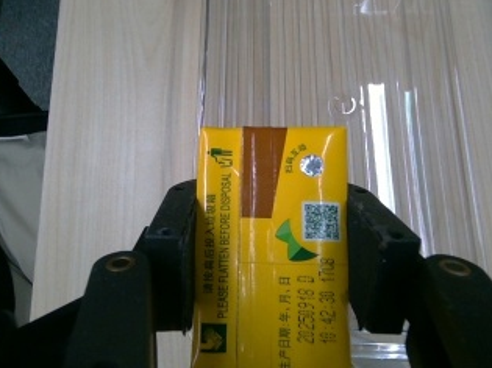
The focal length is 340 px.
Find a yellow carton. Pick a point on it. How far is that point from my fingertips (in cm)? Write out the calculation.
Where the fingertips would meet: at (258, 206), depth ≈ 11.2 cm
Yellow carton: at (270, 315), depth ≈ 7.3 cm
Forward = object depth - fingertip depth = 7.3 - 11.2 = -3.9 cm
Right of the fingertips ≈ 0.0 cm
Down from the fingertips ≈ 2.1 cm
Total distance = sqrt(forward^2 + right^2 + down^2) = sqrt((-3.9)^2 + 0.0^2 + 2.1^2) = 4.4 cm
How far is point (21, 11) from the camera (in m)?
1.026
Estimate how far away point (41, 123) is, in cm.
43.5
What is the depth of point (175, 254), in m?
0.066
